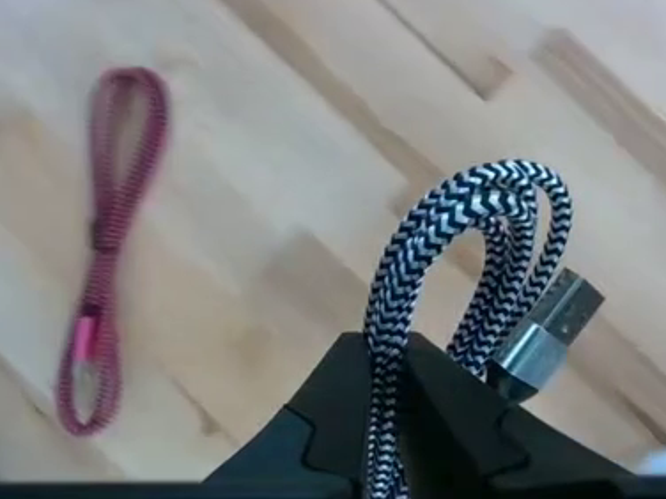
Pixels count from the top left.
Q1. Measure the straight-line distance from the surface at 415,138 to the surface at 464,494.
[1] 34.4 cm
[2] 61.5 cm
[3] 19.2 cm
[4] 10.7 cm
A1. 3

Q2. Tell me which of the surface at 415,138 and the surface at 464,494 sits nearer to the lens.
[1] the surface at 415,138
[2] the surface at 464,494
A2. 2

Q3. closest to cam between the surface at 516,377 and the surface at 450,314?
[1] the surface at 450,314
[2] the surface at 516,377
A3. 2

Q4. How far from the camera would you say the surface at 162,310 is?
[1] 6.3 cm
[2] 12.5 cm
[3] 25.1 cm
[4] 50.1 cm
A4. 3

Q5. depth of the surface at 332,184
[1] 24.4 cm
[2] 51.8 cm
A5. 1

Q6. I'd like the distance from the camera to the surface at 583,248.
[1] 13.1 cm
[2] 23.9 cm
A6. 2

